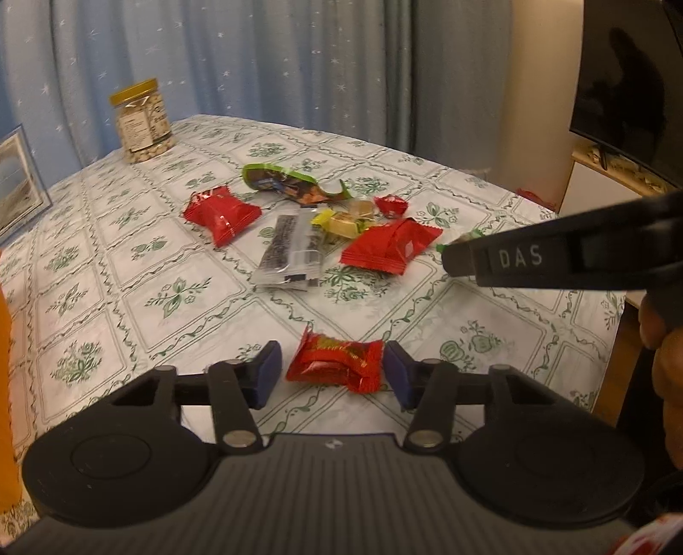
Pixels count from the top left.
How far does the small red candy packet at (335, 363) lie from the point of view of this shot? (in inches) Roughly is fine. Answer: That's 6 inches.
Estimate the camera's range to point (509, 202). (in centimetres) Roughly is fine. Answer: Somewhere near 28 centimetres.
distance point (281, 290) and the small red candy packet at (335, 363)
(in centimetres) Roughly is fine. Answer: Roughly 8 centimetres in a straight line.
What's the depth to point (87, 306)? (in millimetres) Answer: About 211 millimetres.
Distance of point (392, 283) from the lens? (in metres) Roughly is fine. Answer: It's about 0.21 metres away.
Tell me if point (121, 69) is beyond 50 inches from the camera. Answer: no
